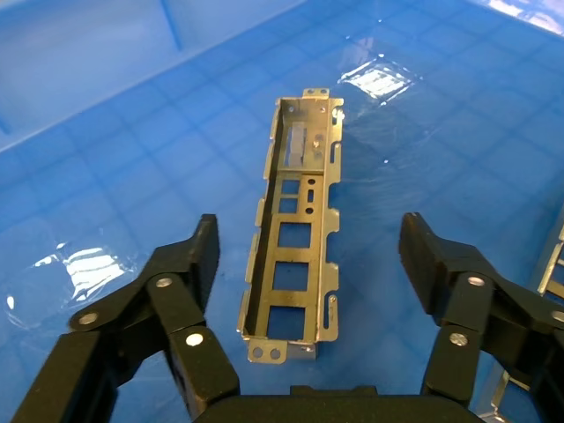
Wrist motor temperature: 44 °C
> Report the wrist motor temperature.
The wrist motor temperature is 44 °C.
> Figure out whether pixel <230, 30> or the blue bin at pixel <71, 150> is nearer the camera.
the blue bin at pixel <71, 150>
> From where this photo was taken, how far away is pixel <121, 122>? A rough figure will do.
roughly 24 centimeters
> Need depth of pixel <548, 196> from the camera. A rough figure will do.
roughly 18 centimeters
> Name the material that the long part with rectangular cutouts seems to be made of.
metal
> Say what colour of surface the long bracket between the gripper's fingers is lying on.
a blue surface
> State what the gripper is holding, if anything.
nothing
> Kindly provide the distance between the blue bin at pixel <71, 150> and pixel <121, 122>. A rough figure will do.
roughly 3 centimeters
